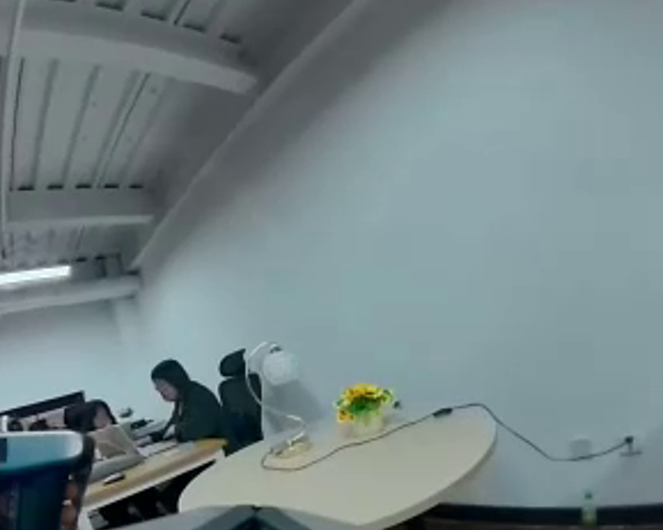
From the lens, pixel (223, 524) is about 8 centimetres away.
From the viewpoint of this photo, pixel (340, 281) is 207 centimetres away.
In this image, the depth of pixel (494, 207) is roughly 151 centimetres.
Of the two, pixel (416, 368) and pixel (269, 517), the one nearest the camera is pixel (269, 517).
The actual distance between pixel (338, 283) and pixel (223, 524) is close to 200 centimetres.
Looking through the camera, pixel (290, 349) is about 230 centimetres away.
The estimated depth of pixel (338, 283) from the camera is 208 centimetres.
